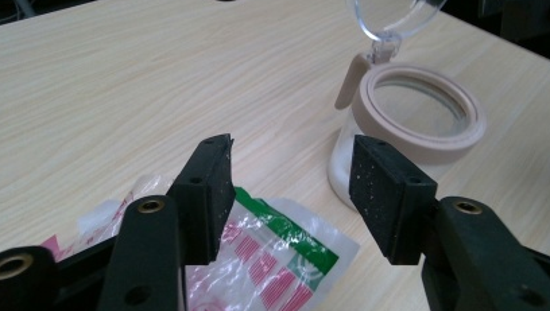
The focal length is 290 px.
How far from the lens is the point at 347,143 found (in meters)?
0.21

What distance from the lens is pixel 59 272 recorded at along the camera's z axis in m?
0.06

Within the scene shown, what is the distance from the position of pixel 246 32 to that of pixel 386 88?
9.51 inches

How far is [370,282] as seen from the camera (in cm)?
20.3

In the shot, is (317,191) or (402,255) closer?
(402,255)

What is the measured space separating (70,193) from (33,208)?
0.03 m

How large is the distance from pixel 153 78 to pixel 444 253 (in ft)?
1.03

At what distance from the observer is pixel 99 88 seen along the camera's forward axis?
29.6 centimetres

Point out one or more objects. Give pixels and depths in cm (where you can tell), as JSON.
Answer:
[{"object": "jar", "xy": [405, 123]}, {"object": "packet", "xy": [277, 259], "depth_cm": 15.6}]

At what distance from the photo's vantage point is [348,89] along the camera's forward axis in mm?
249

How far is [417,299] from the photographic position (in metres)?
0.20

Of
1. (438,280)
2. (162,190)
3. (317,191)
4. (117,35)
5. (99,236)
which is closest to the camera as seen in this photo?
(438,280)

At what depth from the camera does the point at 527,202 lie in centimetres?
25.8

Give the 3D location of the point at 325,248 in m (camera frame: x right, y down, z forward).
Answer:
(0.026, 0.049, 0.152)

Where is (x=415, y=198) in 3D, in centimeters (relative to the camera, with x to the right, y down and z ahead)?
(3.7, 1.1, 7.6)

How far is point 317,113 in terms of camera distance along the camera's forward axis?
0.30 metres

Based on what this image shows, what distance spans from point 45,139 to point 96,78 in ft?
0.28

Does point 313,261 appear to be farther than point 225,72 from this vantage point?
No
